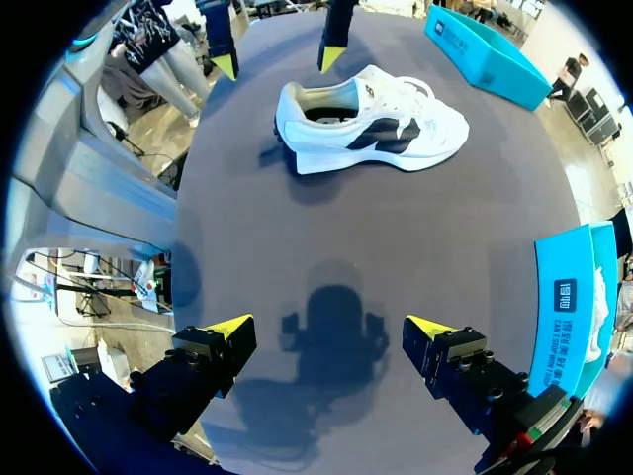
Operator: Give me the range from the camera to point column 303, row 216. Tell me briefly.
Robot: Relative to the camera, point column 303, row 216 sits at a depth of 10.7in.
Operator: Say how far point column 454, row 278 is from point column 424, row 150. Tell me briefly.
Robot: A straight line from point column 454, row 278 to point column 424, row 150 would be 7.1in long.
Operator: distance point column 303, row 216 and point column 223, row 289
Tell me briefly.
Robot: Going straight from point column 303, row 216 to point column 223, row 289 covers 6.0in.
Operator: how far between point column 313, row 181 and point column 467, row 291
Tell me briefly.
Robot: Point column 313, row 181 and point column 467, row 291 sit about 10.6in from each other.
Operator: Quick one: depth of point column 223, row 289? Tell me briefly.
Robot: The range from the camera to point column 223, row 289 is 10.2in.
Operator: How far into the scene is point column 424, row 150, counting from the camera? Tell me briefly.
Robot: The distance from the camera to point column 424, row 150 is 9.5in.
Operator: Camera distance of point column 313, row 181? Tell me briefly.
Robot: In this image, the depth of point column 313, row 181 is roughly 11.0in.
